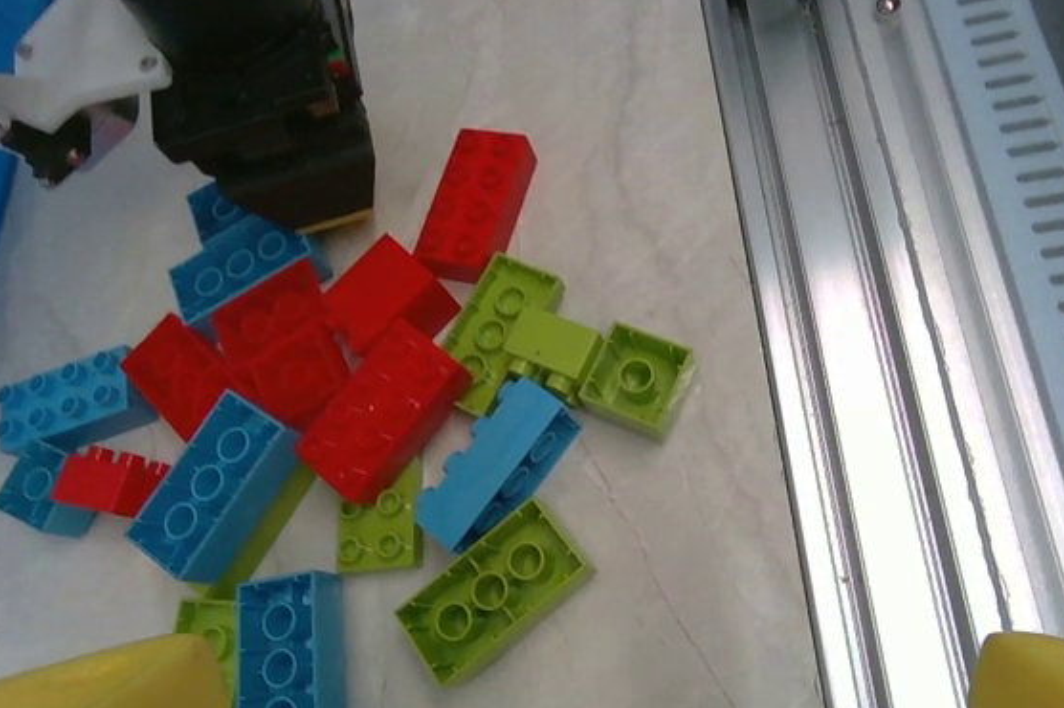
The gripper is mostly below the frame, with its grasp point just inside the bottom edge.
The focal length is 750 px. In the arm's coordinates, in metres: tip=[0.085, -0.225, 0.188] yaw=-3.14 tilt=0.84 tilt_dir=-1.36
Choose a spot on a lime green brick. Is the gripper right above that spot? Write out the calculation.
Lime green brick: at (377, 536)
Where the gripper would land: (708, 672)
Gap right in the image: about -0.119 m
Gap up in the image: about 0.048 m
Image right, in the arm's axes = (cos(yaw), sin(yaw)) = (cos(-3.14), sin(-3.14)) = (-1.000, -0.002)
Image up, in the arm's axes = (-sin(yaw), cos(yaw)) = (0.002, -1.000)
Move = gap right * image right + gap up * image up = -0.119 * (-1.000, -0.002) + 0.048 * (0.002, -1.000) = (0.119, -0.048) m
New position = tip + move = (0.085, -0.225) + (0.119, -0.048) = (0.204, -0.273) m
Distance to move = sqrt(0.119^2 + (-0.048)^2) = 0.128 m
Lined up (within 0.02 m)? 0.128 >= 0.02, so no
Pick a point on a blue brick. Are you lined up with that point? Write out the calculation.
Blue brick: at (291, 626)
Where the gripper would land: (708, 672)
Gap right in the image: about -0.144 m
Gap up in the image: about 0.015 m
Image right, in the arm's axes = (cos(yaw), sin(yaw)) = (cos(-3.14), sin(-3.14)) = (-1.000, -0.002)
Image up, in the arm's axes = (-sin(yaw), cos(yaw)) = (0.002, -1.000)
Move = gap right * image right + gap up * image up = -0.144 * (-1.000, -0.002) + 0.015 * (0.002, -1.000) = (0.144, -0.015) m
New position = tip + move = (0.085, -0.225) + (0.144, -0.015) = (0.229, -0.240) m
Distance to move = sqrt(0.144^2 + (-0.015)^2) = 0.145 m
Lined up (within 0.02 m)? 0.145 >= 0.02, so no
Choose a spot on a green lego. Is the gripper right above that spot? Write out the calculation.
Green lego: at (521, 569)
Where the gripper would land: (708, 672)
Gap right in the image: about -0.062 m
Gap up in the image: about 0.034 m
Image right, in the arm's axes = (cos(yaw), sin(yaw)) = (cos(-3.14), sin(-3.14)) = (-1.000, -0.002)
Image up, in the arm's axes = (-sin(yaw), cos(yaw)) = (0.002, -1.000)
Move = gap right * image right + gap up * image up = -0.062 * (-1.000, -0.002) + 0.034 * (0.002, -1.000) = (0.062, -0.034) m
New position = tip + move = (0.085, -0.225) + (0.062, -0.034) = (0.147, -0.259) m
Distance to move = sqrt(0.062^2 + (-0.034)^2) = 0.071 m
Lined up (within 0.02 m)? 0.071 >= 0.02, so no
